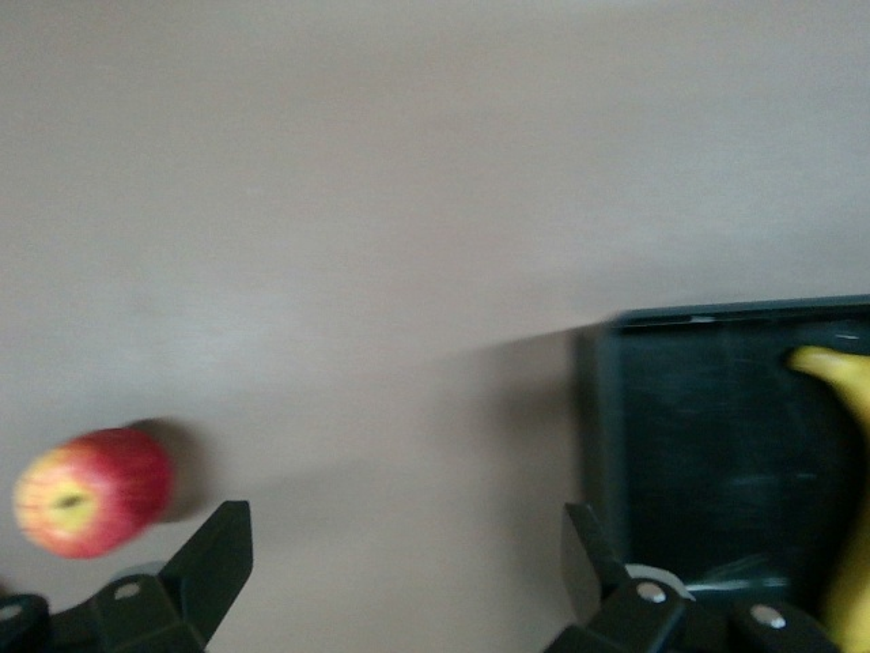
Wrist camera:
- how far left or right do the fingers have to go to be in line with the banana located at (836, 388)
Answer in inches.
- 10.2 in right
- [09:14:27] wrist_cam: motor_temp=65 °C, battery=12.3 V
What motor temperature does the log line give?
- 65 °C
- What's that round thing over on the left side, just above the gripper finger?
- It is a red and yellow apple.
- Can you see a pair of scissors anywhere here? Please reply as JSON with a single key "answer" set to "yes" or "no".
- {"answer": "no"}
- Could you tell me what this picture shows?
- A dark gripper is over a pale surface with a red and yellow apple on the left and a black open bin holding a banana on the right.
